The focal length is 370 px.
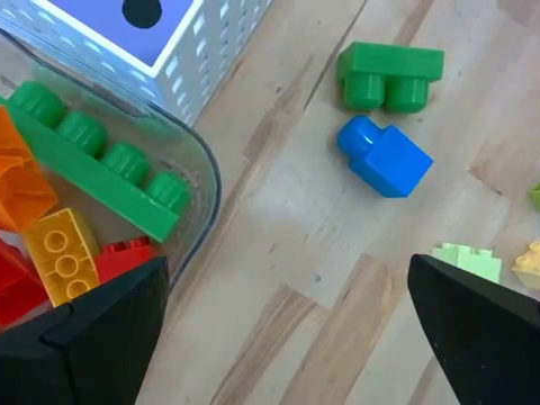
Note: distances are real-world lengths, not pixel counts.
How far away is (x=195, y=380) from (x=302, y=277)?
0.103m

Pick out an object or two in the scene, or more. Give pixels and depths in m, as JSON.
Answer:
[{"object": "green brick", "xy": [387, 77], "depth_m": 0.243}, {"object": "blue brick", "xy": [383, 156], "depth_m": 0.237}]

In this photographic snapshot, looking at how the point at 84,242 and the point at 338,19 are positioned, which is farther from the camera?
the point at 338,19

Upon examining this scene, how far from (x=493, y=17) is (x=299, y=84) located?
0.535ft

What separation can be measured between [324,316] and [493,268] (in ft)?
0.389

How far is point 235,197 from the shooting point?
0.254m

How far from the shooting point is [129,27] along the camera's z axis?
164 millimetres

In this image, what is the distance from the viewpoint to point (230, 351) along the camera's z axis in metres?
0.253

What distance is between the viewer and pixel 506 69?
0.285 metres

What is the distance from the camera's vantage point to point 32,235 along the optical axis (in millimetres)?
207

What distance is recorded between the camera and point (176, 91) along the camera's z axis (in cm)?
16.4

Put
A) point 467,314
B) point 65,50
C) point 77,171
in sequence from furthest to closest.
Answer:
point 77,171
point 65,50
point 467,314

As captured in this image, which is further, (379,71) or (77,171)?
(379,71)

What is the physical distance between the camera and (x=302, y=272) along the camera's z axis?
261mm

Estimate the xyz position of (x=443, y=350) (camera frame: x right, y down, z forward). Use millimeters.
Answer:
(43, 37, 91)

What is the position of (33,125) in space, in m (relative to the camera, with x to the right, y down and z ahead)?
(-0.135, -0.044, 0.203)

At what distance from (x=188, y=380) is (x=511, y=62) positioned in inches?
13.32

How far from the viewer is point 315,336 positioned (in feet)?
0.858
